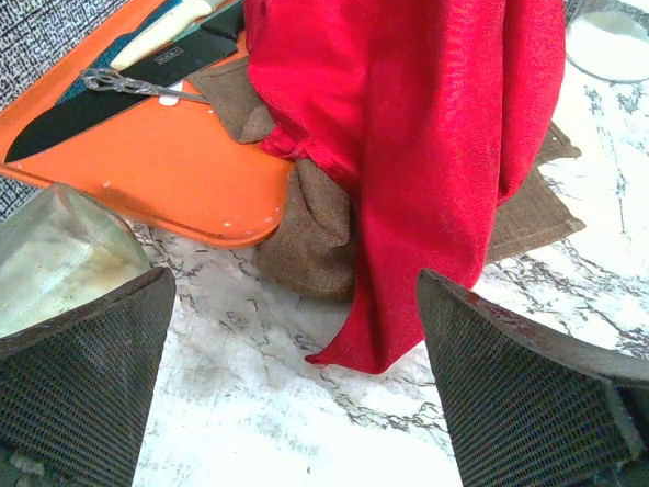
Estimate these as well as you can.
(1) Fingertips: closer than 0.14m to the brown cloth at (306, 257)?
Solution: Yep
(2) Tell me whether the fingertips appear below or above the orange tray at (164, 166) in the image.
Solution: The fingertips appear below the orange tray at (164, 166) in the image.
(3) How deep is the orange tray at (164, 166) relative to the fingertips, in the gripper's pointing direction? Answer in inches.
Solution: That'd be 5.1in.
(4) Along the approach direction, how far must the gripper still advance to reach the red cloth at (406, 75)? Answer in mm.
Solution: 105mm or so.
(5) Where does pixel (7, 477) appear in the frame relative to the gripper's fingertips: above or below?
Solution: Pixel (7, 477) appears below the gripper's fingertips in the frame.
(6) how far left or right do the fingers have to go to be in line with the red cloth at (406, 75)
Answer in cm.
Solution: Roughly 5.8cm to the right for the red cloth at (406, 75).
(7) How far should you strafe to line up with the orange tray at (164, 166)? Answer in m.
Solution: From here, 0.082m to the left.
